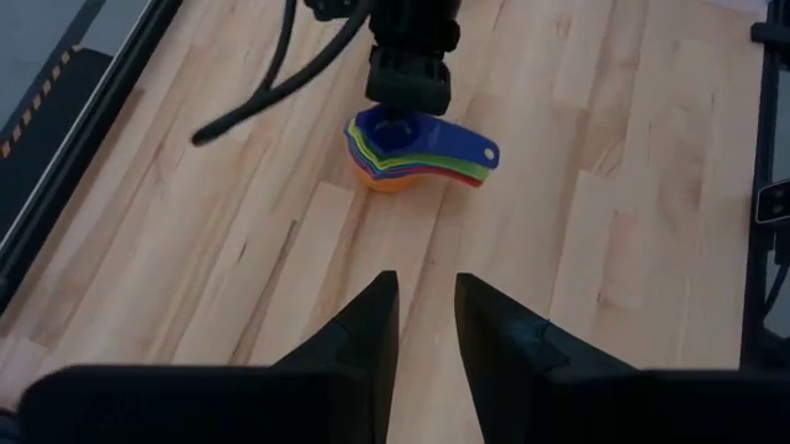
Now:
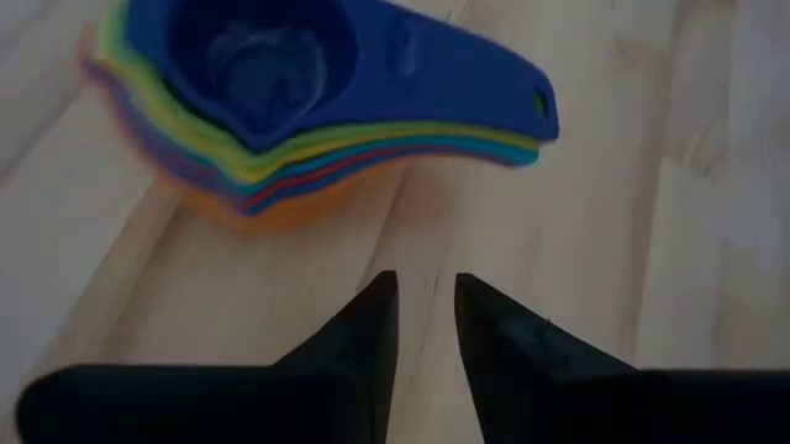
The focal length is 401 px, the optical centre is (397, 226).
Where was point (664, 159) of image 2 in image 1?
[580, 171]
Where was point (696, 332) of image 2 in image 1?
[595, 256]
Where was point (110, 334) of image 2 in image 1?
[343, 268]
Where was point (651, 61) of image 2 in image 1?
[574, 116]
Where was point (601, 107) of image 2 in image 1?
[542, 149]
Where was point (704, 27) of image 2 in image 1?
[613, 87]
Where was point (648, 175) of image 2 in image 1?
[569, 181]
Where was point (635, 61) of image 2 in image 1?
[564, 118]
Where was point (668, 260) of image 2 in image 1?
[579, 223]
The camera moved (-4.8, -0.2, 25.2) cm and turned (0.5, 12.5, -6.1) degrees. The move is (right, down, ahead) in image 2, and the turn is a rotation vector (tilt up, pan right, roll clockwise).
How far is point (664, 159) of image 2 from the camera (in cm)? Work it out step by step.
Match in image 1: (580, 171)
Lens distortion: small
Corrected for the turn = (580, 171) rotated by (-0.5, -12.5, 6.1) degrees = (487, 192)
Disparity in x = 487 - 664 = -177 px
Pixels from centre = 487 - 397 = 90 px
Depth = (focal length * move right - pixels from centre * move ahead) / disparity = (401 * (-4.8) - 90 * 25.2) / (-177) = (-1924.8 - 2268) / (-177) = -4192.8 / (-177) = 23.7 cm
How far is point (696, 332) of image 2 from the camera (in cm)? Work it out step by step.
Match in image 1: (595, 256)
Lens distortion: small
Corrected for the turn = (595, 256) rotated by (-0.5, -12.5, 6.1) degrees = (492, 272)
Disparity in x = 492 - 696 = -204 px
Pixels from centre = 492 - 397 = 95 px
Depth = (focal length * move right - pixels from centre * move ahead) / disparity = (401 * (-4.8) - 95 * 25.2) / (-204) = (-1924.8 - 2394) / (-204) = -4318.8 / (-204) = 21.2 cm
